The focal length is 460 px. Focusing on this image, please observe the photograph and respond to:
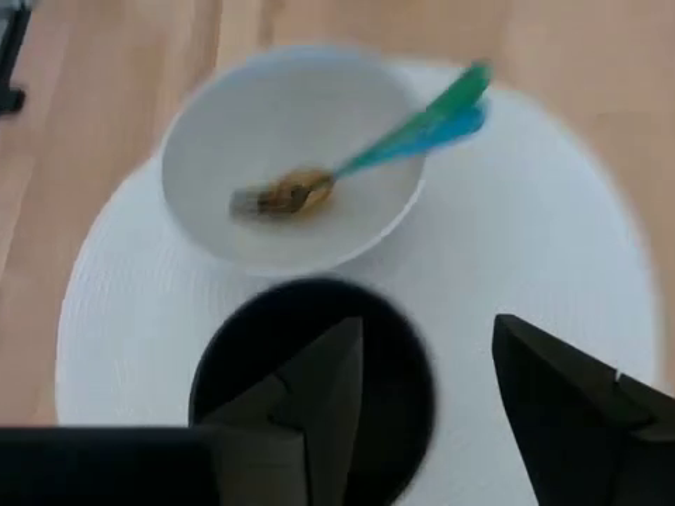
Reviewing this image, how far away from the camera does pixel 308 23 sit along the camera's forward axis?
378mm

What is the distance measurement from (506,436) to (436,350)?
0.189 ft

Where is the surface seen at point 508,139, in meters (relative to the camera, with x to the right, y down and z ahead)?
(0.115, -0.076, 0.297)

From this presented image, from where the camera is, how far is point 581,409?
0.208 feet

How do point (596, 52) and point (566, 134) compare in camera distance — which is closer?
point (566, 134)

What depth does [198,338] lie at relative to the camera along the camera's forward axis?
0.286 meters

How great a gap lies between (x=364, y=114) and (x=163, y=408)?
0.210 metres

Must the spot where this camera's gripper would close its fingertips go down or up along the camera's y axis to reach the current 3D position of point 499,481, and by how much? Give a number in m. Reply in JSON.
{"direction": "down", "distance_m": 0.097}

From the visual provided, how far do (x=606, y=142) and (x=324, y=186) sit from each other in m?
0.188

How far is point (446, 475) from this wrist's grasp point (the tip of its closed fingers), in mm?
159

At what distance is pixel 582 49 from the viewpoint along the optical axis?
1.037 ft

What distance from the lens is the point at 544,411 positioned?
7.6 centimetres

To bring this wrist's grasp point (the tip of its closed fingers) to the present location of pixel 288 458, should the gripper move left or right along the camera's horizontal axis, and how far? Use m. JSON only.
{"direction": "left", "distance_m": 0.027}

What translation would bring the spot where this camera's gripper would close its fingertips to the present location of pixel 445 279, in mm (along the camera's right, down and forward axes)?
(44, -3, 162)

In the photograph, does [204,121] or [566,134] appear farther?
[566,134]

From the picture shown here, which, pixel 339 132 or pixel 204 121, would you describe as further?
pixel 339 132

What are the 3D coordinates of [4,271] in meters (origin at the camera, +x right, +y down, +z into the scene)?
(-0.230, 0.013, 0.337)

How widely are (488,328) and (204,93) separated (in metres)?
0.207

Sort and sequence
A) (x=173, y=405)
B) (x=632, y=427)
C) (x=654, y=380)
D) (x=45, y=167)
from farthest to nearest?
(x=45, y=167)
(x=173, y=405)
(x=654, y=380)
(x=632, y=427)

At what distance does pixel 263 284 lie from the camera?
29.2 cm

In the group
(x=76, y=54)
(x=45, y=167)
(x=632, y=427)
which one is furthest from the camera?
(x=76, y=54)

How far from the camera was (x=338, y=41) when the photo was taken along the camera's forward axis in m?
0.365

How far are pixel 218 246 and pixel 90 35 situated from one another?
286mm

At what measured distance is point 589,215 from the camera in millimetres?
265

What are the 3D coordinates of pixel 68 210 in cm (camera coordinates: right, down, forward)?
(-19.4, -3.1, 34.9)

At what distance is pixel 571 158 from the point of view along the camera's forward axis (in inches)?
11.11

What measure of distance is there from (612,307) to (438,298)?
99mm
